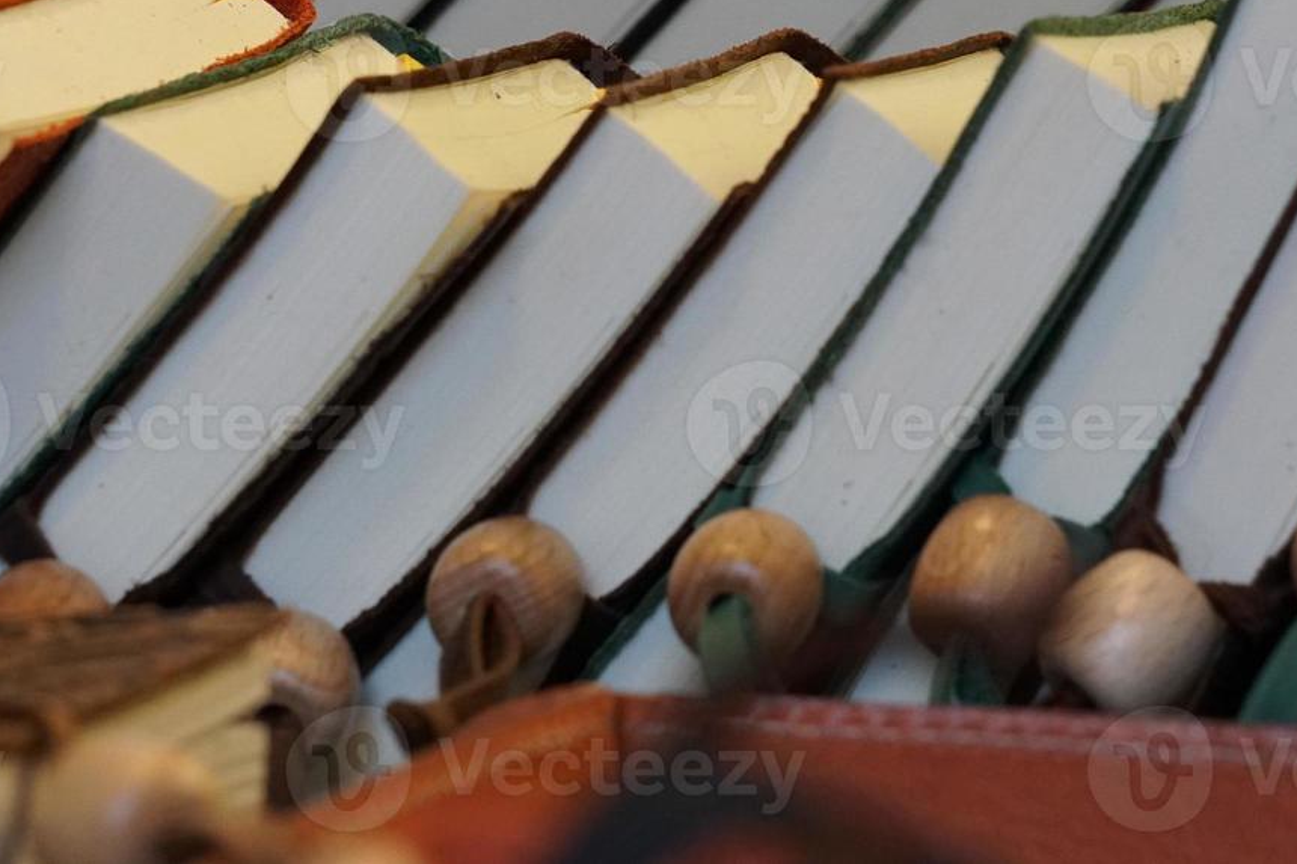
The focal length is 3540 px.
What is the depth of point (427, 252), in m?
0.543
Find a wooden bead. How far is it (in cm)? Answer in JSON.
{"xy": [990, 581], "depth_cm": 49.9}
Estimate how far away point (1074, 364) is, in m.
0.538
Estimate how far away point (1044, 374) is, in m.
0.540
